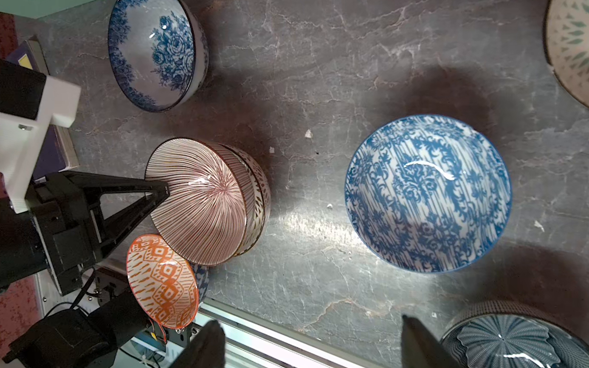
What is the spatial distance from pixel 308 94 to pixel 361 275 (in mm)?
189

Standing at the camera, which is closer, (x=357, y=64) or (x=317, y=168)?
(x=357, y=64)

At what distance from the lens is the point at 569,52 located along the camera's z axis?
0.627ft

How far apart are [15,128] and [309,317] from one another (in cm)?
31.8

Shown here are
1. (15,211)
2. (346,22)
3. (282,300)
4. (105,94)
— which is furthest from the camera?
(105,94)

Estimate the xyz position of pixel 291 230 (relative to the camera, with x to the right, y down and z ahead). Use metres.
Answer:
(-0.002, 0.050, 0.337)

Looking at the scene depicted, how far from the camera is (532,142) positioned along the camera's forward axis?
223mm

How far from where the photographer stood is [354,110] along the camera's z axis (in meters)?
0.276

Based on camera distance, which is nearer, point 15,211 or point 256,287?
point 15,211

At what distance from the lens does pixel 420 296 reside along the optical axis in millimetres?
291

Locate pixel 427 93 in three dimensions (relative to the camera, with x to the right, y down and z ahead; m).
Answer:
(0.119, -0.075, 0.246)

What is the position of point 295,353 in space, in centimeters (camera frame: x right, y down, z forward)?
(0.3, 20.2, 37.4)

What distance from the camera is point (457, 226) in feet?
0.781

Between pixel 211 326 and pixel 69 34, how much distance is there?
49.9 cm

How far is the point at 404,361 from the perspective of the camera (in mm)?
97

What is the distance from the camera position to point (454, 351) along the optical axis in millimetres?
262

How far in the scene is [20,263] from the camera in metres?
0.207

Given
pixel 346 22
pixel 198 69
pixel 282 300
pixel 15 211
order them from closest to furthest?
1. pixel 15 211
2. pixel 346 22
3. pixel 198 69
4. pixel 282 300

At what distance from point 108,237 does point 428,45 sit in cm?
31.2

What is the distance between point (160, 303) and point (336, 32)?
38.6 centimetres

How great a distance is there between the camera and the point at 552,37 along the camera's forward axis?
17.4cm

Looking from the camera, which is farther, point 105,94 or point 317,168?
point 105,94

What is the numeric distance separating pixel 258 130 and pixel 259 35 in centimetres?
9.3
